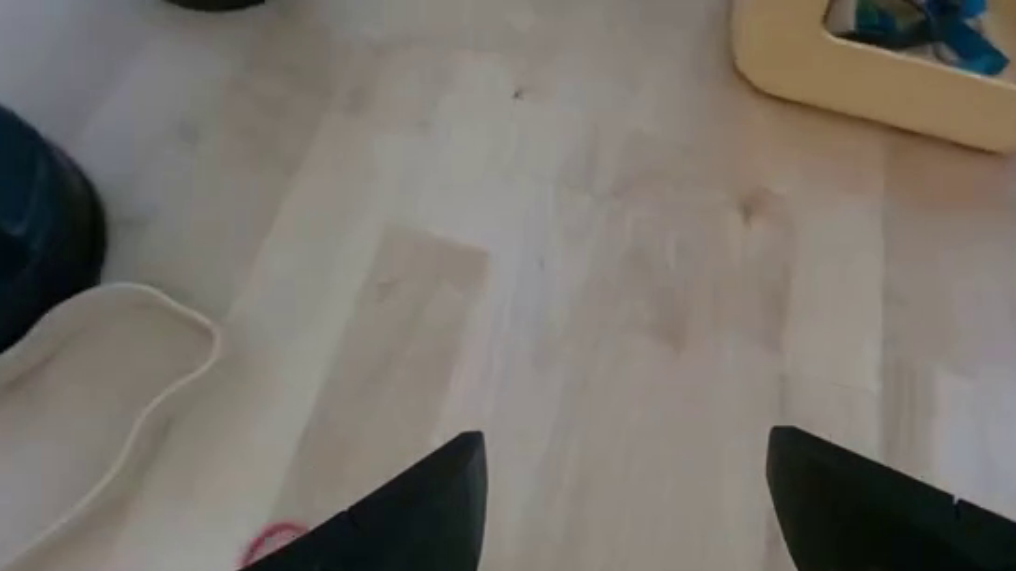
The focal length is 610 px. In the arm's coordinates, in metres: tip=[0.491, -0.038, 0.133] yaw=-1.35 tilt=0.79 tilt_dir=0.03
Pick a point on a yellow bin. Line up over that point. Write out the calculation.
Yellow bin: pixel (992, 112)
Going straight down, the gripper lands at: (532, 534)
Gap right in the picture: about 0.226 m
Gap up in the picture: about 0.202 m
Picture right, in the arm's axes = (cos(yaw), sin(yaw)) = (cos(-1.35), sin(-1.35)) = (0.219, -0.976)
Picture up, in the arm's axes = (-sin(yaw), cos(yaw)) = (0.976, 0.219)
Move = gap right * picture right + gap up * picture up = 0.226 * (0.219, -0.976) + 0.202 * (0.976, 0.219) = (0.247, -0.176) m
Goal = tip + move = (0.491, -0.038) + (0.247, -0.176) = (0.738, -0.214) m
Distance to move = sqrt(0.247^2 + (-0.176)^2) = 0.303 m
Lined up already (within 0.02 m)? 0.303 >= 0.02, so no
